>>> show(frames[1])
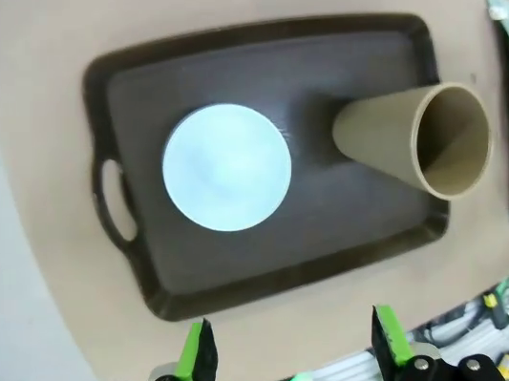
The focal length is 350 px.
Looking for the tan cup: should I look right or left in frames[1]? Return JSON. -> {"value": "right"}
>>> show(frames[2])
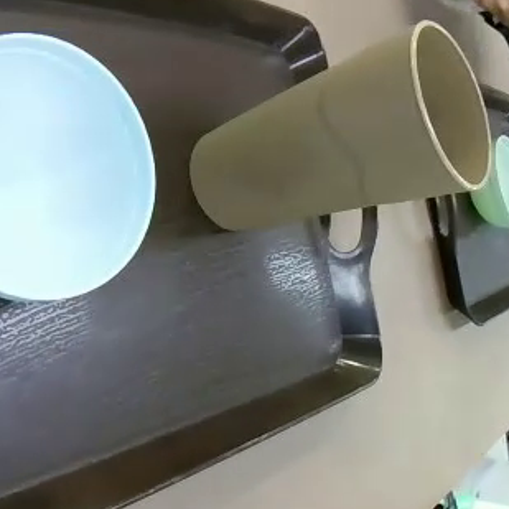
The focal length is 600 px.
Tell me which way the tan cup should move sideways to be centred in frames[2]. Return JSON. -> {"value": "left"}
